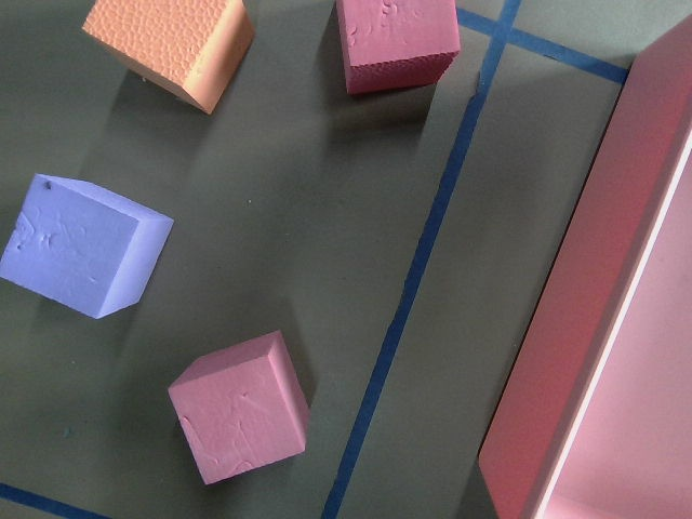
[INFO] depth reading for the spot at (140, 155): 32.3 cm
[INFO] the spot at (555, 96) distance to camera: 32.6 cm
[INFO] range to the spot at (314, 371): 33.4 cm
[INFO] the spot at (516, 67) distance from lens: 32.4 cm
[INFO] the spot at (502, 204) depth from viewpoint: 33.0 cm
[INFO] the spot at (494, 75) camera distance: 32.4 cm
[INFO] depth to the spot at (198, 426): 27.6 cm
